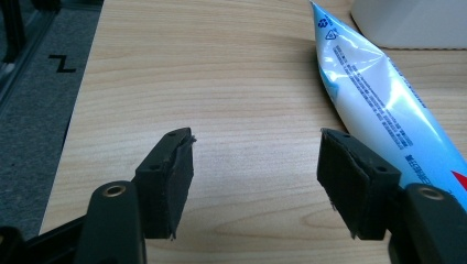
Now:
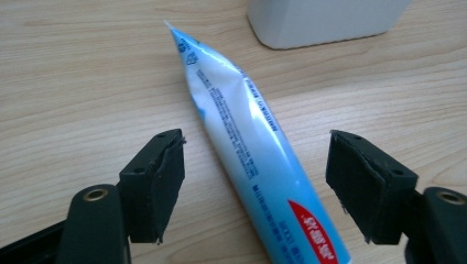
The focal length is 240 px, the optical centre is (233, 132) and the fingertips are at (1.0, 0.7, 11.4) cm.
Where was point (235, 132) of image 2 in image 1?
[379, 105]
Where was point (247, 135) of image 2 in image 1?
[394, 109]
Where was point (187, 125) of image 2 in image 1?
[306, 100]
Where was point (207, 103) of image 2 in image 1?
[340, 78]
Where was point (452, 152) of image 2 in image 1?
out of view
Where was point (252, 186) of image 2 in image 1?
[405, 156]
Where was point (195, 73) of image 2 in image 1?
[332, 48]
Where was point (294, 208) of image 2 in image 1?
[460, 180]
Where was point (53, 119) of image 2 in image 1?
[179, 74]
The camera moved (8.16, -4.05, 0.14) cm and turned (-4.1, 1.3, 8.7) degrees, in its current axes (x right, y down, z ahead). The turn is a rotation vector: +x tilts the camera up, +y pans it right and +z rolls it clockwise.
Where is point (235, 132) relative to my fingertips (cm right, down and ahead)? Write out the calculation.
Match in image 1: (379, 105)
Lens distortion: small
Corrected for the turn = (379, 105) rotated by (4.1, -1.3, -8.7) degrees = (367, 66)
Parallax in x = 367 - 235 = 132 px
Pixels from centre = 367 - 233 = 134 px
Depth = (focal length * move right - pixels from centre * move ahead) / parallax = (240 * 8.16 - 134 * 0.14) / 132 = (1958.4 - 18.76) / 132 = 1939.64 / 132 = 14.7 cm
Right of the camera = (x - centre x) * depth / focal length = (235 - 233) * 14.7 / 240 = 0.1 cm
Down from the camera = (y - centre y) * depth / focal length = (132 - 132) * 14.7 / 240 = 0.0 cm
Offset = (right, down, depth) - fingertips = (0.1, 0.0, 14.7) - (1.0, 0.7, 11.4) = (-0.9, -0.7, 3.3) cm
Between the fingers? no
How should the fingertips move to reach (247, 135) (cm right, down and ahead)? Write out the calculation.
Match in image 1: (394, 109)
Lens distortion: small
Corrected for the turn = (394, 109) rotated by (4.1, -1.3, -8.7) degrees = (382, 68)
Parallax in x = 382 - 247 = 135 px
Pixels from centre = 382 - 233 = 149 px
Depth = (focal length * move right - pixels from centre * move ahead) / parallax = (240 * 8.16 - 149 * 0.14) / 135 = (1958.4 - 20.86) / 135 = 1937.54 / 135 = 14.4 cm
Right of the camera = (x - centre x) * depth / focal length = (247 - 233) * 14.4 / 240 = 0.8 cm
Down from the camera = (y - centre y) * depth / focal length = (135 - 132) * 14.4 / 240 = 0.2 cm
Offset = (right, down, depth) - fingertips = (0.8, 0.2, 14.4) - (1.0, 0.7, 11.4) = (-0.2, -0.5, 3.0) cm
Between the fingers? no
